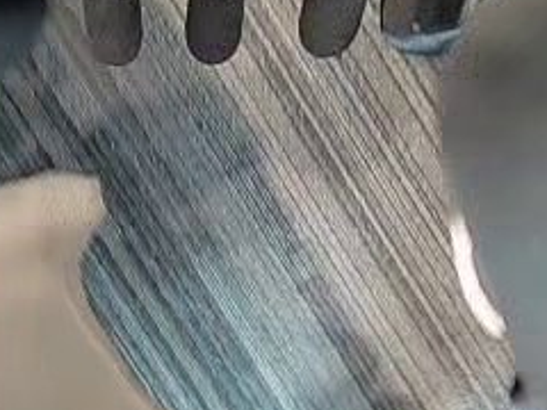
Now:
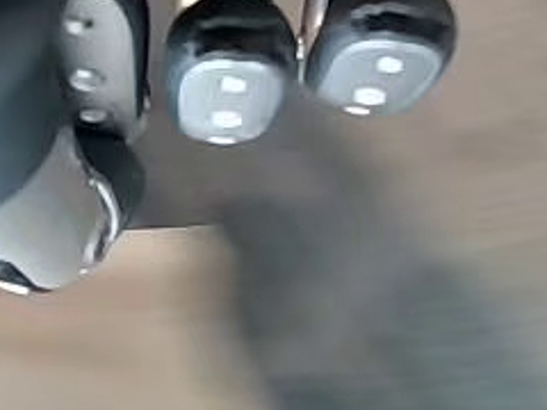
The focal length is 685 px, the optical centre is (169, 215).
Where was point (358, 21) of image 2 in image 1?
moved
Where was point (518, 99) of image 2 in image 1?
out of view
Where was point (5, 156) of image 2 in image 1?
on the gripper
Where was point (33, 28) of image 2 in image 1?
on the gripper
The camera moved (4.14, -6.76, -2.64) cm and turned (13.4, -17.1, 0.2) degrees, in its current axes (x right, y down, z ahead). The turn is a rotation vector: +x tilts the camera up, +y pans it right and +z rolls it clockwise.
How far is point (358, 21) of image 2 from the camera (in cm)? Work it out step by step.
Match in image 1: it moved, so can't triangulate
Depth ≈ 10.9 cm
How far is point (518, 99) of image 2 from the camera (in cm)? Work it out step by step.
Match in image 1: out of view, so can't triangulate
Depth ≈ 56.9 cm
